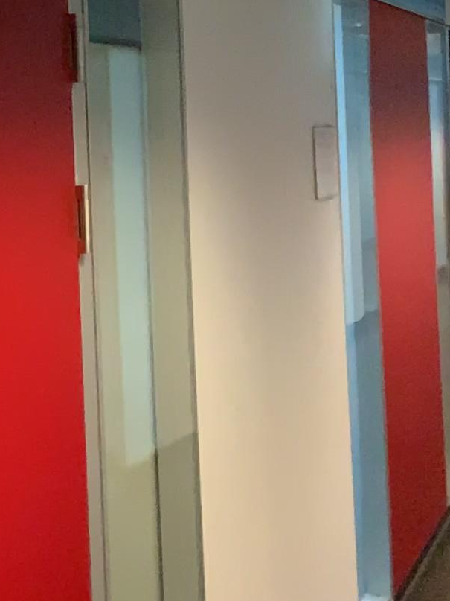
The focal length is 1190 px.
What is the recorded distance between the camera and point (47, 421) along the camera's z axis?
2000mm

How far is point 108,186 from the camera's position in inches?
96.6

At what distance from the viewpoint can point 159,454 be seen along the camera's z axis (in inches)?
102

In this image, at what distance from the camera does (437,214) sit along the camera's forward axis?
16.4 feet

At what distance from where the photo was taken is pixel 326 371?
3.60 meters

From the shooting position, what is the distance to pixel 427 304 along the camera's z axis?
4.82 meters

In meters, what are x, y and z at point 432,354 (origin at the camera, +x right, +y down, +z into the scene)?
(0.82, 0.20, 4.94)

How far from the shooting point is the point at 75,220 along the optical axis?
2140 millimetres

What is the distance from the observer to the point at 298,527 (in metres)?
3.35

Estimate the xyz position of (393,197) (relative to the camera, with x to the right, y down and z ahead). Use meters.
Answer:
(0.61, -0.37, 4.36)

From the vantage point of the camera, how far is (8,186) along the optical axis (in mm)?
1857
